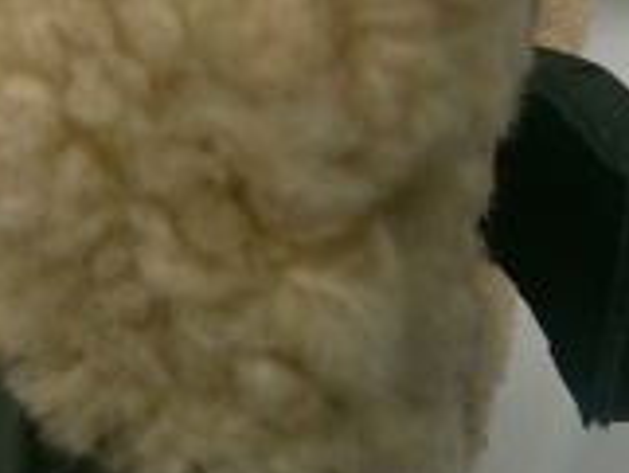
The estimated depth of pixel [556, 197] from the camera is 88 mm.
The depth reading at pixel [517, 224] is 96 mm.
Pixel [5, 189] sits 62 mm from the camera.
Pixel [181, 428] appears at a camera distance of 65 mm.
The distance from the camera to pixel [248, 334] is 63 mm.
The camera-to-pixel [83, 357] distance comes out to 64 mm.
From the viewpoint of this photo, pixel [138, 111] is 60 mm away.
